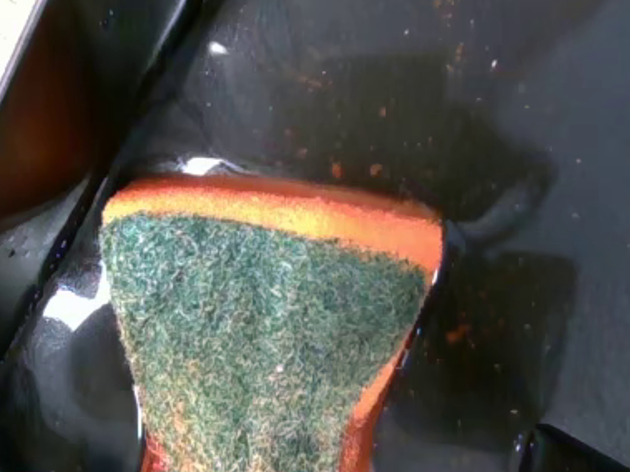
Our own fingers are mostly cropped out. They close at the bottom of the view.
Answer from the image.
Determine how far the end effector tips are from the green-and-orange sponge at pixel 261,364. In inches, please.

0.7 in.

